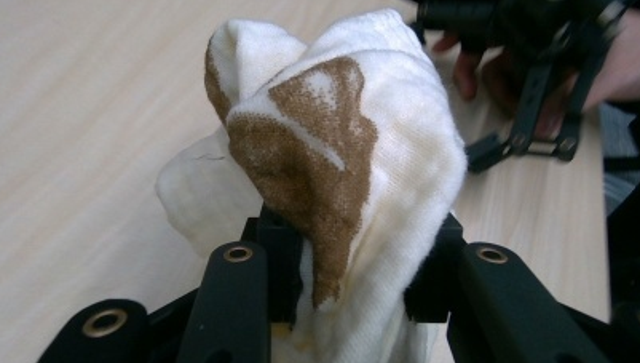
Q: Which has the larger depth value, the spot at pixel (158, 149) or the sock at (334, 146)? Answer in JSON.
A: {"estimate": "spot at pixel (158, 149)"}
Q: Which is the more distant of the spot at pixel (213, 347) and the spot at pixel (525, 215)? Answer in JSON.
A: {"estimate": "spot at pixel (525, 215)"}
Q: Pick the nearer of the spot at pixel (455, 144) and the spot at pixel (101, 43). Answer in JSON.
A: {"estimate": "spot at pixel (455, 144)"}
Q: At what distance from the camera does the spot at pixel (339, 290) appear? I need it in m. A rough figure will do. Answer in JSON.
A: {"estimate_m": 0.08}
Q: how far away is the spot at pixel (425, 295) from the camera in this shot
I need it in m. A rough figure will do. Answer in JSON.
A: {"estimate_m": 0.08}
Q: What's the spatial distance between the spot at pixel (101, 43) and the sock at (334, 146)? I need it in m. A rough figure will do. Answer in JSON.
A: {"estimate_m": 0.23}
